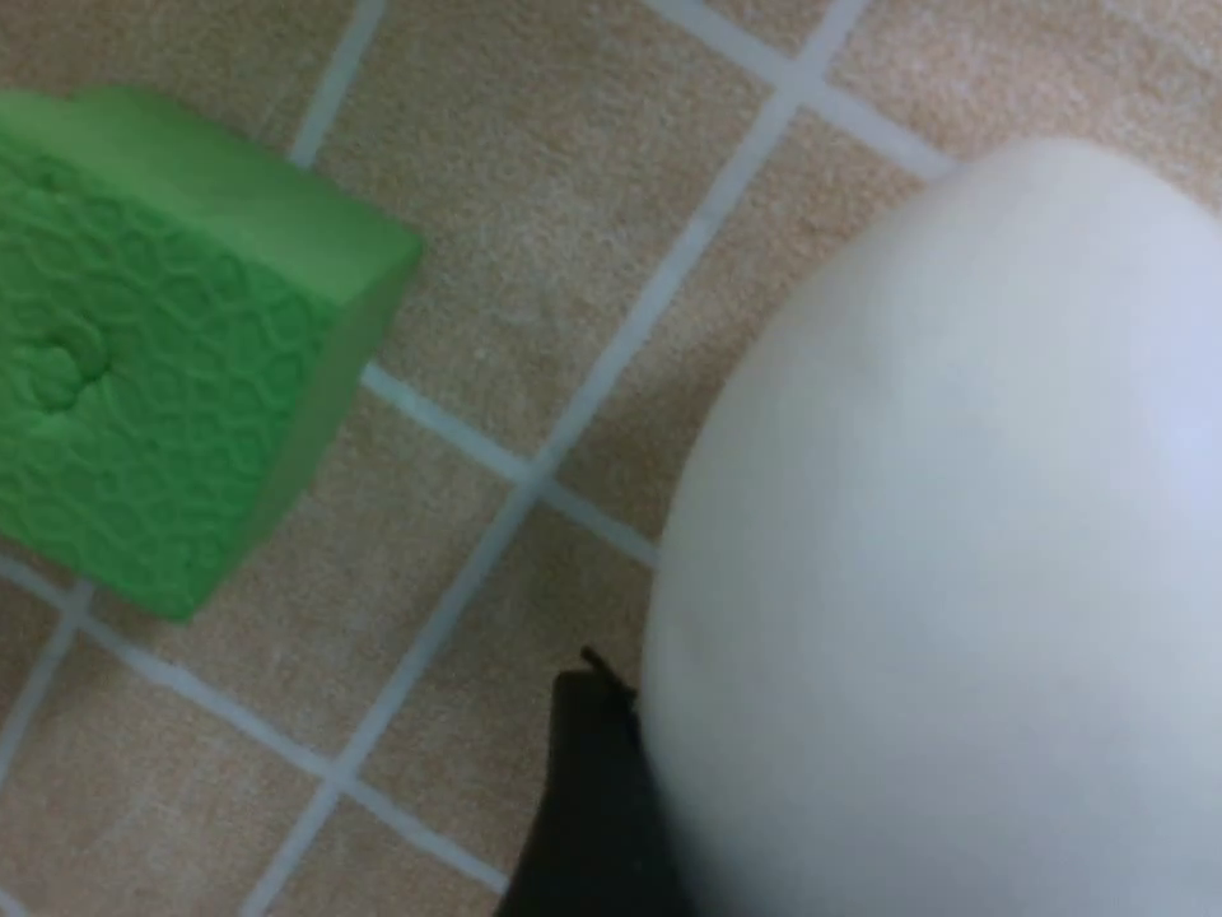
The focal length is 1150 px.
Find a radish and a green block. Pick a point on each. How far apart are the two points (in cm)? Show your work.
Radish: at (946, 534), depth ≈ 7.9 cm
Green block: at (121, 345), depth ≈ 10.4 cm
Gap across the image ≈ 6.6 cm
Depth gap = 10.4 − 7.9 = 2.5 cm
Total distance = √(gap across the image² + depth gap²) = √(6.6² + 2.5²) = 7.1 cm
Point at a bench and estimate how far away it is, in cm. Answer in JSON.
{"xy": [516, 229], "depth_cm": 12.5}
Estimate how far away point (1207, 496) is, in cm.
7.4
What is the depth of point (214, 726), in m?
0.16
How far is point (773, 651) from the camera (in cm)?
8.6
